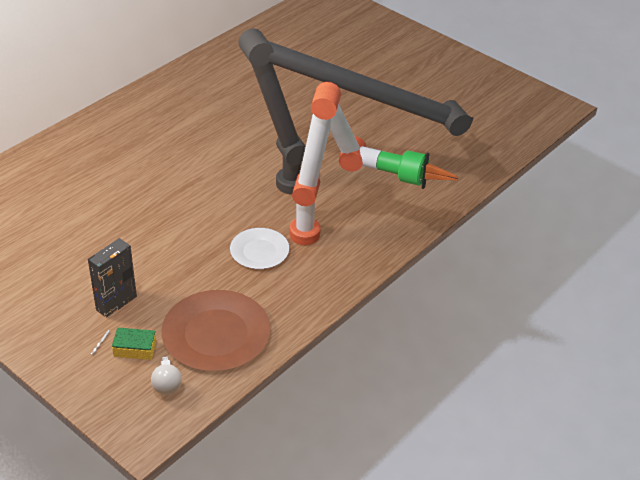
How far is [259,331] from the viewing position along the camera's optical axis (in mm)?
2445

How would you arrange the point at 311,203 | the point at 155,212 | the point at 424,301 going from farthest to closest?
the point at 424,301 > the point at 155,212 > the point at 311,203

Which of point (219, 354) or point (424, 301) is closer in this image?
point (219, 354)

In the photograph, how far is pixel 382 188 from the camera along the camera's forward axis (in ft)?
9.342

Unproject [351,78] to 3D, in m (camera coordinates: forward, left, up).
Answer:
(2.546, -0.075, 0.386)

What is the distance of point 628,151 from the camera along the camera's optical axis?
4.033 meters

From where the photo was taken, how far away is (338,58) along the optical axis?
129.74 inches

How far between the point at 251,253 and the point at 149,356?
0.408m

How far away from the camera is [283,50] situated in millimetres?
2500

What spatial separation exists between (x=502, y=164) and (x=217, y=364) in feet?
3.436

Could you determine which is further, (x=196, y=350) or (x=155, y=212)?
(x=155, y=212)

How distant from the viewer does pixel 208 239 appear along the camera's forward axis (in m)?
2.681

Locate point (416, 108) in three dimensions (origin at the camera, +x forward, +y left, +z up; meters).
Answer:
(2.598, -0.236, 0.321)

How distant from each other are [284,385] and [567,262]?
108.8 cm

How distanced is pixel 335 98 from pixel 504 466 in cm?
121.4

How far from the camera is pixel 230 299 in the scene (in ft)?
8.252

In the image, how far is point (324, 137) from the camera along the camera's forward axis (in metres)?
2.458

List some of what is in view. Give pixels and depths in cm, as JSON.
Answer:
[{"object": "plate", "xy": [215, 330], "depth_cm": 245.3}, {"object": "ball", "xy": [166, 379], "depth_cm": 227.3}]
